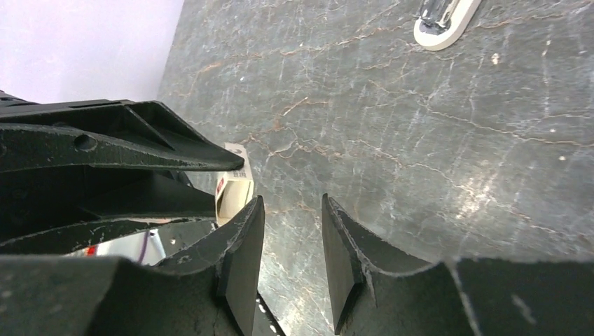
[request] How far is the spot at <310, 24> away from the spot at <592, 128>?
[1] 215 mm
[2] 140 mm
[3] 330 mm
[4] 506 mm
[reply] [1] 215 mm
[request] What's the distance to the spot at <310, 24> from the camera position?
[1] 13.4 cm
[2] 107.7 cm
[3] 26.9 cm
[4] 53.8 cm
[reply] [3] 26.9 cm
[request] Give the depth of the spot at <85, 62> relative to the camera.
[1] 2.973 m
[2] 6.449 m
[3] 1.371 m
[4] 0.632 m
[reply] [4] 0.632 m
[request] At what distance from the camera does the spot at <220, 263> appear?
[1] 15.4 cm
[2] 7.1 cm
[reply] [2] 7.1 cm
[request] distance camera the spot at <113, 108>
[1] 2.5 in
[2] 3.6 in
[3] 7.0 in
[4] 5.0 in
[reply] [3] 7.0 in
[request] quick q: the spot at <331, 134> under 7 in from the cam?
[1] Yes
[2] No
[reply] [2] No
